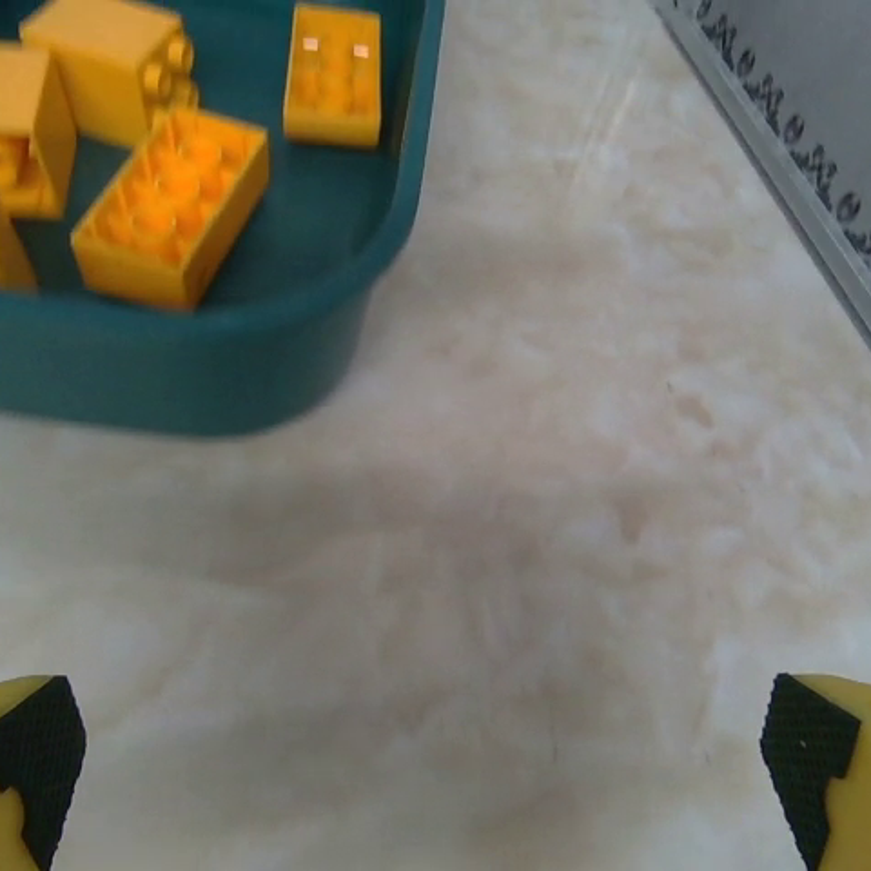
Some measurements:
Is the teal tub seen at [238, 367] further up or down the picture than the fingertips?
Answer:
In the picture, the teal tub seen at [238, 367] appears further up.
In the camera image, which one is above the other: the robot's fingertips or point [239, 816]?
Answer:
The robot's fingertips appear above point [239, 816] in the camera image.
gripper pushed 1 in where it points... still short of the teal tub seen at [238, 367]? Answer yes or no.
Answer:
yes
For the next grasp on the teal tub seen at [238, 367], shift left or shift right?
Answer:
I'd say left.
